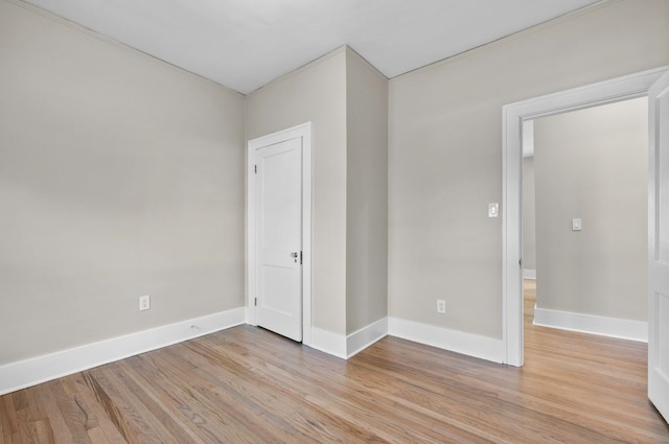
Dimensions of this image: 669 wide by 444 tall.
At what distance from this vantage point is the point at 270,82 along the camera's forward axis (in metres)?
3.30

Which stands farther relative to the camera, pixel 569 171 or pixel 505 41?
pixel 569 171

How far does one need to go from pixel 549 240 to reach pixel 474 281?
1545mm

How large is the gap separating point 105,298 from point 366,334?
2.25m

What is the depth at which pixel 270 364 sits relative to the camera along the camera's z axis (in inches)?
99.5

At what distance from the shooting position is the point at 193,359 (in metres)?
2.60

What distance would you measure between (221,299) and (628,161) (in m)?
4.46

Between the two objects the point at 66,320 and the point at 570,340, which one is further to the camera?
the point at 570,340

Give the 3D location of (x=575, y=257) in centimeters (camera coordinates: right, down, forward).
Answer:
(263, 39, 337)

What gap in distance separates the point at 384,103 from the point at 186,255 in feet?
8.23

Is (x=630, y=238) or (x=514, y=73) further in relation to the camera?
(x=630, y=238)

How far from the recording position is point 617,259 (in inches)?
124

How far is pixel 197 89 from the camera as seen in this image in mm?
3160

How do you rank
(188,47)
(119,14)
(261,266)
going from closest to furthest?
(119,14) < (188,47) < (261,266)

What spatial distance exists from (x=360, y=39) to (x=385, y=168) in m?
1.19

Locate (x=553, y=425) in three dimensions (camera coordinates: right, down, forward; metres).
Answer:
(1.23, 1.15, 1.74)

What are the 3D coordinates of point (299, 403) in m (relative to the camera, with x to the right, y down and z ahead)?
(-0.22, 1.17, 1.98)

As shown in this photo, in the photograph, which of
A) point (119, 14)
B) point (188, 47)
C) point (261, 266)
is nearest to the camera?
point (119, 14)

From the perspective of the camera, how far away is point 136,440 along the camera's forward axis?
166 cm

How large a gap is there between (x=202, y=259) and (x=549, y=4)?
3.61 metres

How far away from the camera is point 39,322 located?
7.29 feet

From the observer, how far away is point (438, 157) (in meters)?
2.89

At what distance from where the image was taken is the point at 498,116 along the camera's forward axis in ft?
8.44
